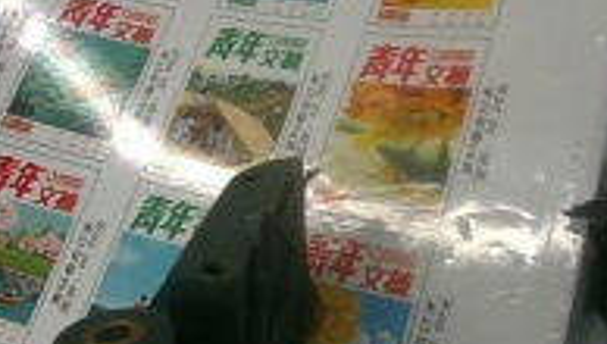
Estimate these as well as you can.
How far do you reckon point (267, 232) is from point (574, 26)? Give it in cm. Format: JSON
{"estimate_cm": 5.6}
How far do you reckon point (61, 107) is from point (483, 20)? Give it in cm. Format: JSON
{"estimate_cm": 8.2}
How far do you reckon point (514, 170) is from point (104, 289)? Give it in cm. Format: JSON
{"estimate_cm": 6.8}
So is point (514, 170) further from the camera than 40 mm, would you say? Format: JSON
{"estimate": true}
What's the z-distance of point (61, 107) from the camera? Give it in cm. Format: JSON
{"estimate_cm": 13.7}
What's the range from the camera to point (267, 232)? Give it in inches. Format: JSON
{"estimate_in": 3.1}
